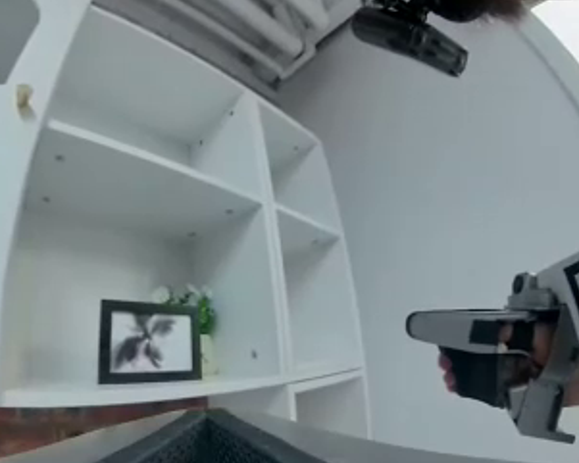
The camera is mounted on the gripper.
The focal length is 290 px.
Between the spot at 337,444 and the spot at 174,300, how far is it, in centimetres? 48.4 cm
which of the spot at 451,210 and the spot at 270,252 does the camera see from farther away The spot at 451,210
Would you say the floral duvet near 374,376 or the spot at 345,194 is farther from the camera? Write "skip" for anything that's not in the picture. skip
